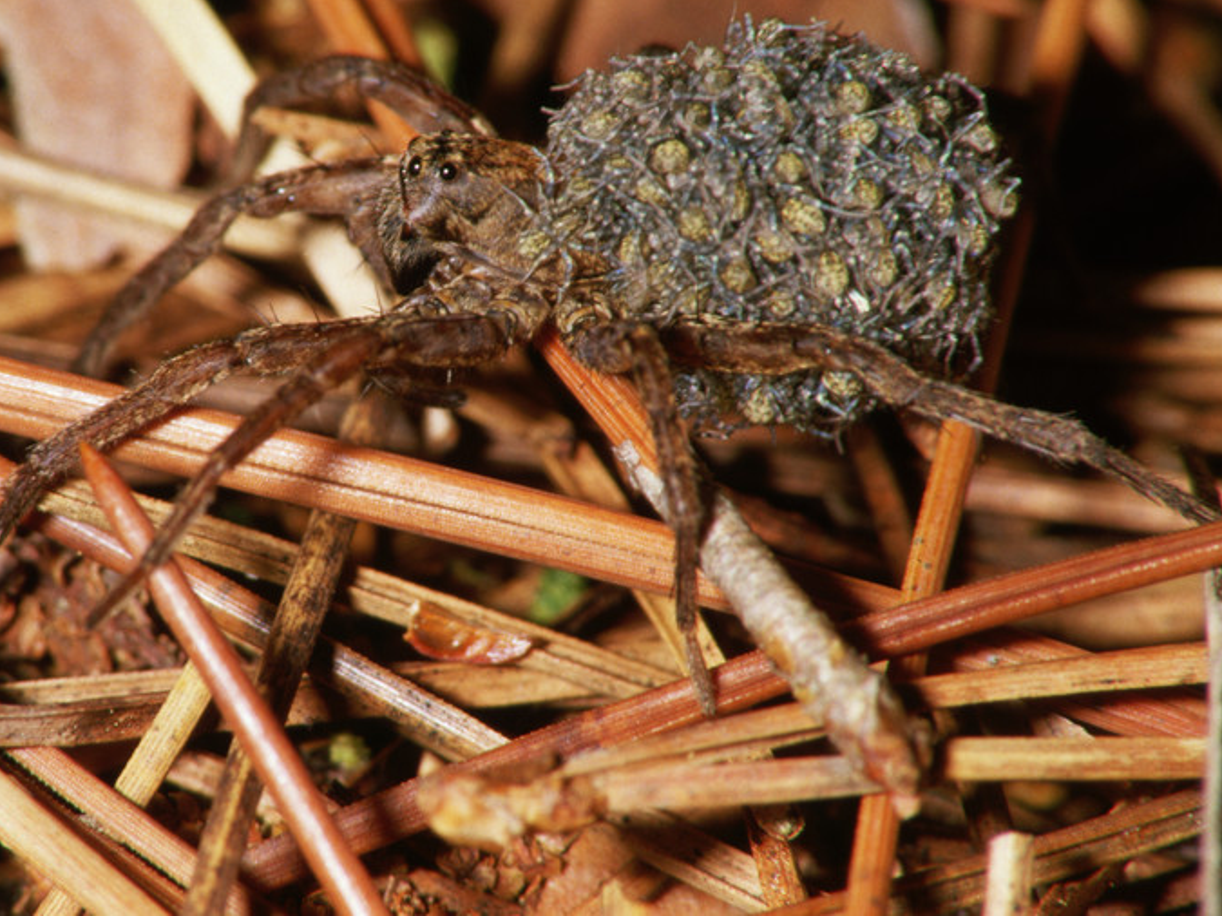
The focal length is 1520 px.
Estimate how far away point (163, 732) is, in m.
0.044
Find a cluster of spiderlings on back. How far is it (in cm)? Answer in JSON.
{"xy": [786, 203], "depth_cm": 4.9}
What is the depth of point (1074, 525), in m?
0.055
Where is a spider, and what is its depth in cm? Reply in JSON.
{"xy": [634, 263], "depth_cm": 5.1}
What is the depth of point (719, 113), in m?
0.050
